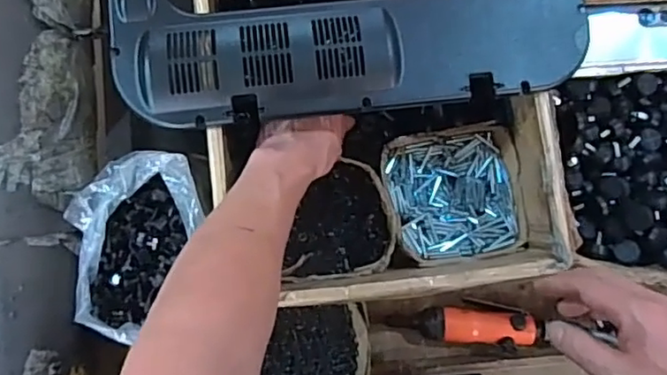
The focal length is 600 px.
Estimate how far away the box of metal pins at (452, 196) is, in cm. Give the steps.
Edges: (438, 132), (462, 259)
Real size ≈ 15.3 cm
Size in pixels = √((462 - 438)² + (259 - 132)²) = 129 px
Distance from the camera = focal length × real size / size in pixels = 600 × 15.3 / 129 = 71.2 cm
